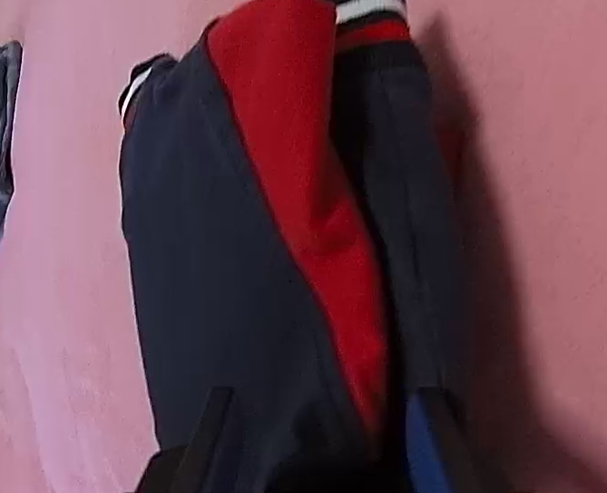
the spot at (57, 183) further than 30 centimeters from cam Yes
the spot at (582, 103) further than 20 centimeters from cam No
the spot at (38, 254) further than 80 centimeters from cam No
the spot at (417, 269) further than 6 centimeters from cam Yes
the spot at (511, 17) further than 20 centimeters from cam No
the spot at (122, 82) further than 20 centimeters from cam Yes
